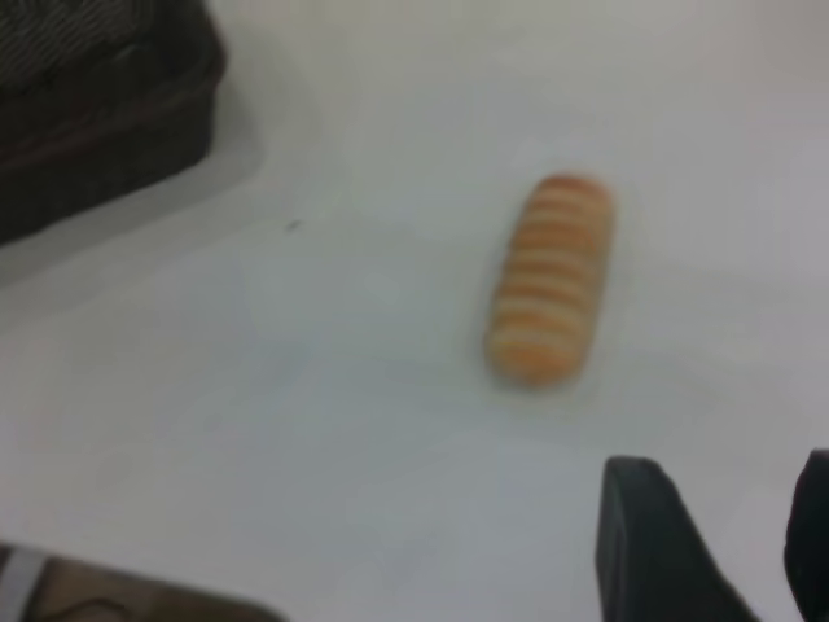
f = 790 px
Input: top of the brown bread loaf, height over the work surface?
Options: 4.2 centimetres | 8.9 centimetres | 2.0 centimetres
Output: 4.2 centimetres
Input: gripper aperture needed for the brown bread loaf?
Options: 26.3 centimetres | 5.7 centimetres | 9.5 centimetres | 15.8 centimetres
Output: 5.7 centimetres
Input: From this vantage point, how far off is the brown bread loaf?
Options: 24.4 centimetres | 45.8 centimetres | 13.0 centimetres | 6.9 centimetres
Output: 45.8 centimetres
